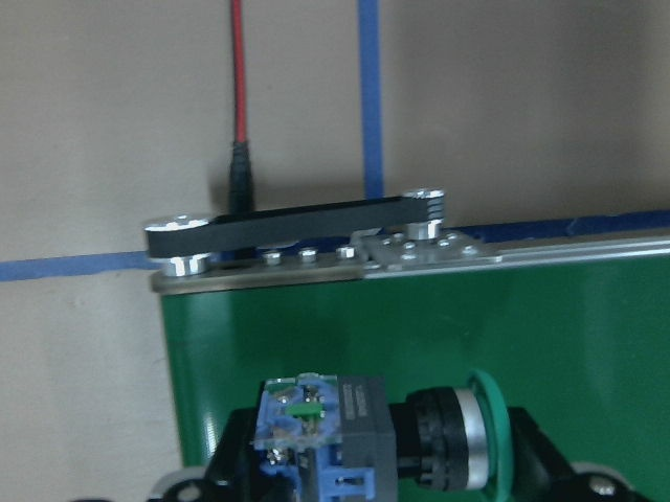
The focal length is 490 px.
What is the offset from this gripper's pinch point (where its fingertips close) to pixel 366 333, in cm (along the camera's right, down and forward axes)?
(-0.1, -2.6, 3.0)

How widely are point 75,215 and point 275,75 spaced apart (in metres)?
0.121

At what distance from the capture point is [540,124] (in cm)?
24.9

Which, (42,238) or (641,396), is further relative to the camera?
(42,238)

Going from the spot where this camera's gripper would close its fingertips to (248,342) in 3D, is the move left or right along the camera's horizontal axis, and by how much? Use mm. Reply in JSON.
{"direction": "left", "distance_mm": 47}

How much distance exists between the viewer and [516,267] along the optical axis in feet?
0.623

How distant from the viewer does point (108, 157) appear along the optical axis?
23.7 centimetres

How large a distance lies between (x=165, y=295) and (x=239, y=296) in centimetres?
2.7

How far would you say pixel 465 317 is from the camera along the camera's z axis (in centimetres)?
19.2

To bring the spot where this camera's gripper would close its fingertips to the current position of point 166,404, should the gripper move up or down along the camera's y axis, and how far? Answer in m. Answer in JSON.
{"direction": "down", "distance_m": 0.026}

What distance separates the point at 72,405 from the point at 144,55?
0.612ft

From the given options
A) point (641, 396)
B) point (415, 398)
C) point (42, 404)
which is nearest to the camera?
point (415, 398)

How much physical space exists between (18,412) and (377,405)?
0.224m

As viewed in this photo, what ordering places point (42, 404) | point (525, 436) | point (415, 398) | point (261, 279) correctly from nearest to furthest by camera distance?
point (525, 436) → point (415, 398) → point (261, 279) → point (42, 404)

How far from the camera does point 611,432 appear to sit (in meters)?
0.208

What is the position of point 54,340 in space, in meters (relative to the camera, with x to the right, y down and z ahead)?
(-0.148, 0.046, 0.254)

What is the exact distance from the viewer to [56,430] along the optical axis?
0.869ft

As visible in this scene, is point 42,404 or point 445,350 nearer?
point 445,350

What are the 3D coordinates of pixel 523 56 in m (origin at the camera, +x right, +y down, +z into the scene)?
(0.093, -0.098, 0.242)

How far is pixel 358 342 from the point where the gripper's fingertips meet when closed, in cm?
3.8

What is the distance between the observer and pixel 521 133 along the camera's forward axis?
250 mm

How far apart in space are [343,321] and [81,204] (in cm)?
14.9

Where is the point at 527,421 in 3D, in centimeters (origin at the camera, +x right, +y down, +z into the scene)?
(5.3, 4.8, 13.6)

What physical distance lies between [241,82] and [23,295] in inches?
6.12

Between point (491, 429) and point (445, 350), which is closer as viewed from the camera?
point (491, 429)

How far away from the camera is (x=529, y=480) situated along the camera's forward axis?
0.126 meters

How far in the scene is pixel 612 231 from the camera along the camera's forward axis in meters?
0.263
